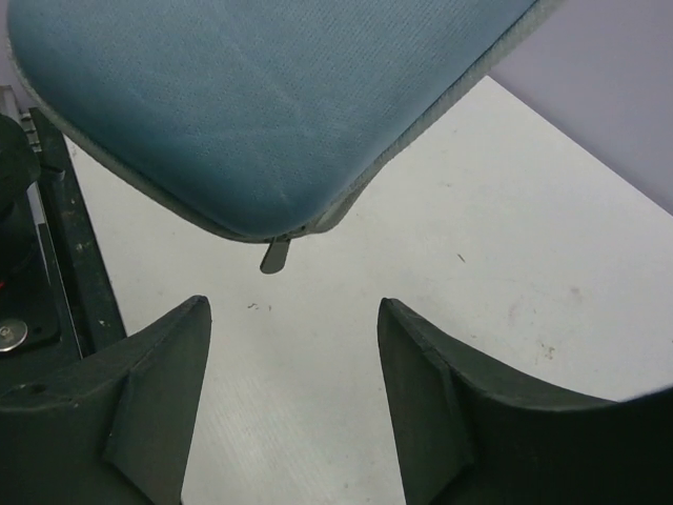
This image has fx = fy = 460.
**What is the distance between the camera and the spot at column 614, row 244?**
The spot at column 614, row 244 sits about 0.583 m away.

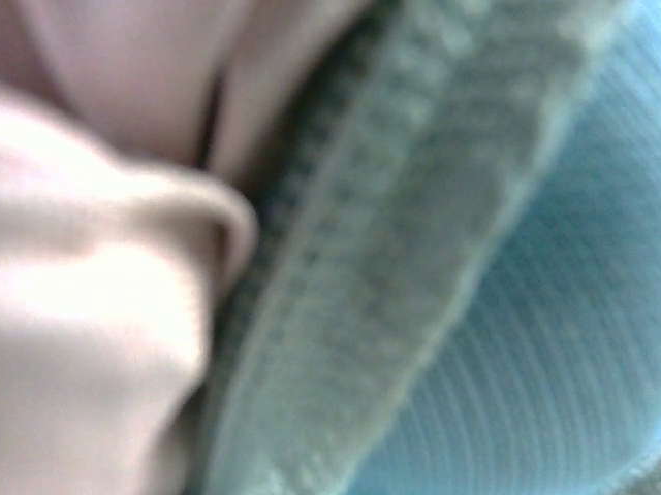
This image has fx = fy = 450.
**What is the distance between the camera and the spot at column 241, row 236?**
The spot at column 241, row 236 sits about 0.060 m away.

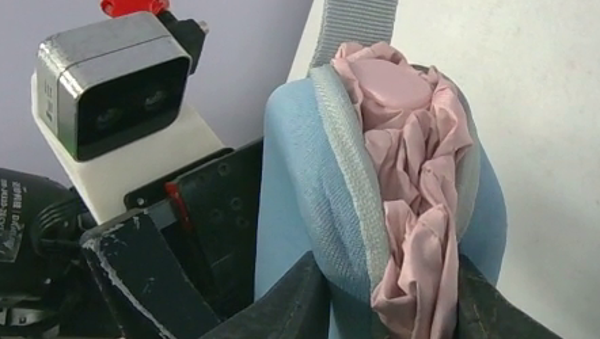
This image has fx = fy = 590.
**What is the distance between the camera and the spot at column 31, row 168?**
The spot at column 31, row 168 sits about 0.699 m away.

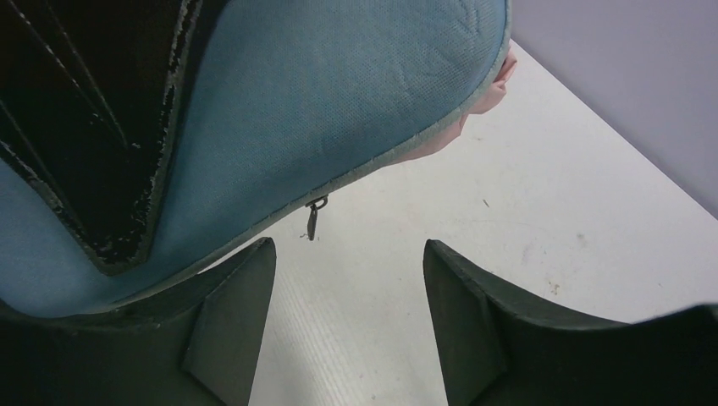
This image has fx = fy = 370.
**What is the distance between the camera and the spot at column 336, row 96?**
The spot at column 336, row 96 sits about 0.101 m away.

